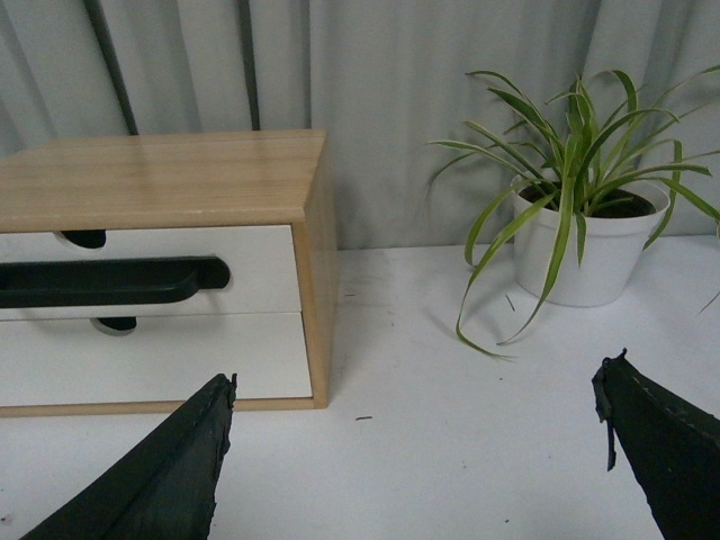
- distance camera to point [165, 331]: 38 centimeters
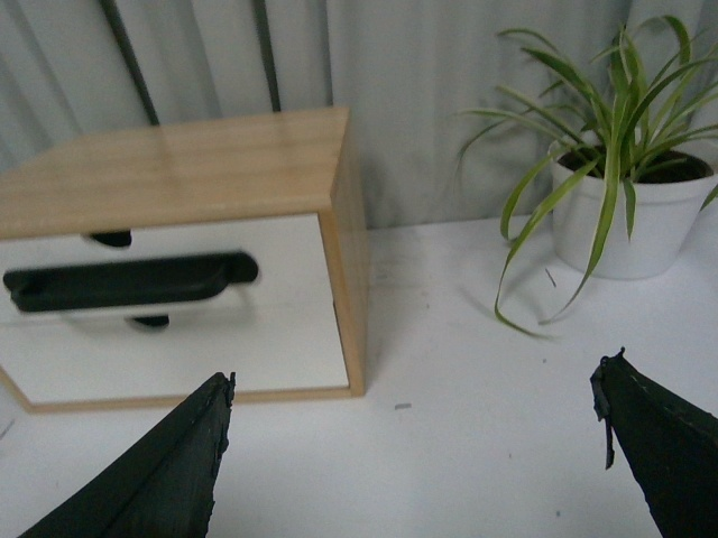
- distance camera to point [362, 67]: 54 centimeters
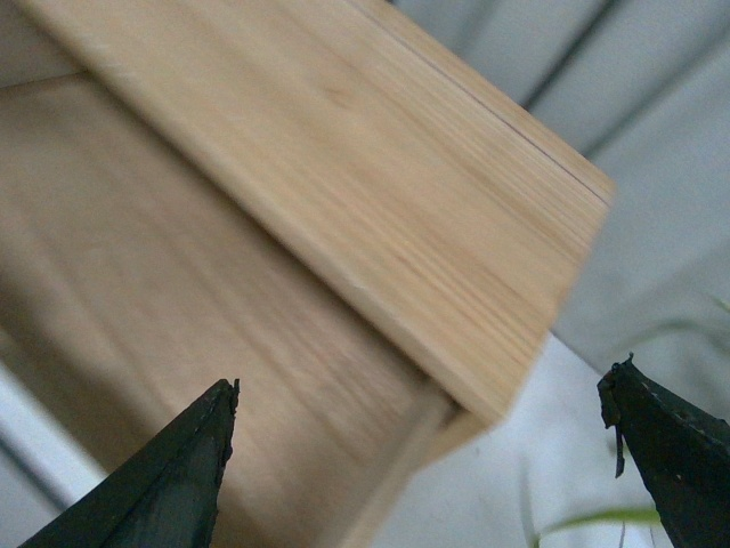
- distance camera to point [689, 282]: 41 centimeters
